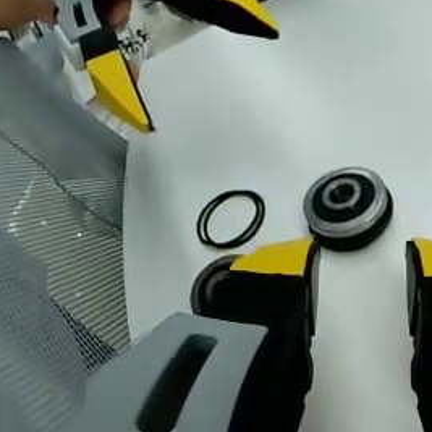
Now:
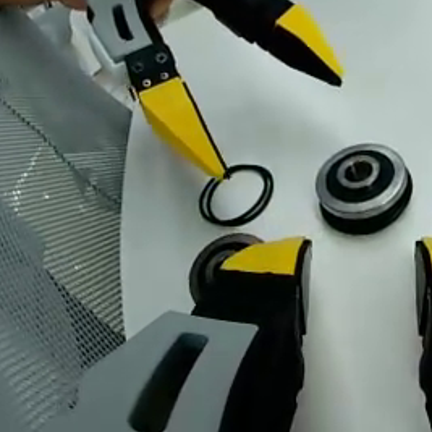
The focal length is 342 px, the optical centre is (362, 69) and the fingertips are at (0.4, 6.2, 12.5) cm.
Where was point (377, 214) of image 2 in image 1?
[361, 232]
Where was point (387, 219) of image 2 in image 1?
[371, 236]
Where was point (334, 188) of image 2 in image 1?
[320, 210]
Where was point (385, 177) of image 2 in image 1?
[367, 197]
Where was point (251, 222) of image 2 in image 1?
[246, 244]
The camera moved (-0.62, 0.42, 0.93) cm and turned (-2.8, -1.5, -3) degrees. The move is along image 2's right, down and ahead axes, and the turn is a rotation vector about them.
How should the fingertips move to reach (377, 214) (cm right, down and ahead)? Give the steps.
Same point in image 1: (361, 232)
Lens distortion: large, but it has little effect on this depth
With the camera's turn undone = (361, 232) rotated by (2.8, 1.5, 3) degrees = (362, 212)
Shift in x = 362 − 377 = -15 px
Pixels from centre = 362 − 362 = 0 px
Depth = (focal length × move right − pixels from centre × move ahead) / shift = (342 × (-0.62) − 0 × 0.93) / (-15) = (-212.04 − 0) / (-15) = -212.04 / (-15) = 14.1 cm
Right of the camera ≈ 0.6 cm
Down from the camera ≈ 6.4 cm
Offset = (right, down, depth) − fingertips = (0.6, 6.4, 14.1) − (0.4, 6.2, 12.5) = (0.2, 0.2, 1.6) cm
Would the fingertips close on that exact spot? no
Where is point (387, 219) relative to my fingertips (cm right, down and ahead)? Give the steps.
Same point in image 1: (371, 236)
Lens distortion: too large to triangulate
Depth by eye ≈ 13.6 cm
Right of the camera ≈ 1.1 cm
Down from the camera ≈ 6.4 cm
Offset = (right, down, depth) − fingertips = (1.1, 6.4, 13.6) − (0.4, 6.2, 12.5) = (0.7, 0.2, 1.1) cm
Would the fingertips close on that exact spot? maybe
